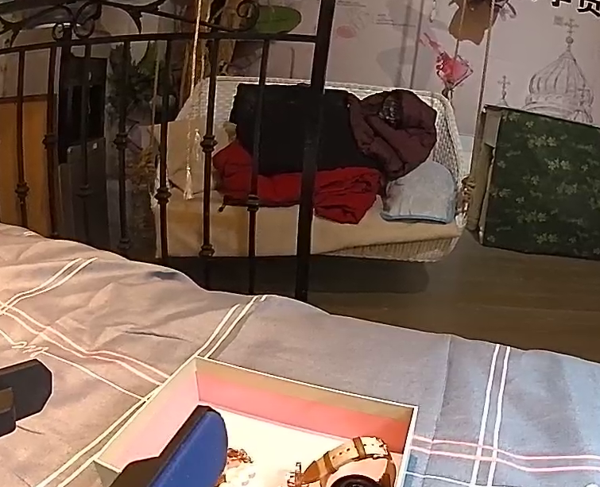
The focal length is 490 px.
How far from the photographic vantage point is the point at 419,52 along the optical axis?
259.4cm

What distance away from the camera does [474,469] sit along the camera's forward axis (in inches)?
13.67

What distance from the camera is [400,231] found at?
1.567 metres

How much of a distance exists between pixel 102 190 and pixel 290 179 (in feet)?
2.525

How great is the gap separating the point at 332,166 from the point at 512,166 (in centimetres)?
112.9

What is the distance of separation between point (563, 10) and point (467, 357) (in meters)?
2.761

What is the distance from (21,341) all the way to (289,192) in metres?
1.202

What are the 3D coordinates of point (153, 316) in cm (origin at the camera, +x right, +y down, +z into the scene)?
(-19.0, 8.9, 60.4)

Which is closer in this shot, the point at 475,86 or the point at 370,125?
the point at 370,125

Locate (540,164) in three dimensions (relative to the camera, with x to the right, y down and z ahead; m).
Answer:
(1.215, -0.426, 2.278)

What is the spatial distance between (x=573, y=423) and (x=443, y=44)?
260.0cm

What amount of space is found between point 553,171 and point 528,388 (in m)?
2.181

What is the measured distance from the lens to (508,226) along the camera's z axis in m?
2.386

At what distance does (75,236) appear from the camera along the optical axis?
1429mm

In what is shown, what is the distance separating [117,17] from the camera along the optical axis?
5.949 feet

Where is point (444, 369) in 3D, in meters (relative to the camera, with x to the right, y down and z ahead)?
(0.150, 0.135, 0.490)

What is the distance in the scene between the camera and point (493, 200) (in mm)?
2376

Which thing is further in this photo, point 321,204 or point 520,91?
point 520,91

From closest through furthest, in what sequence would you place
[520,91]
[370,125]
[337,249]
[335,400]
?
[335,400], [337,249], [370,125], [520,91]

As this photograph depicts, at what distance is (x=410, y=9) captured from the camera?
2530 mm

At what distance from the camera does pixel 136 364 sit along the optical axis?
1.655 ft

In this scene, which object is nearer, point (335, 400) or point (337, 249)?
point (335, 400)

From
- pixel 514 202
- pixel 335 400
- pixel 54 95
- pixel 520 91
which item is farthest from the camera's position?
pixel 520 91
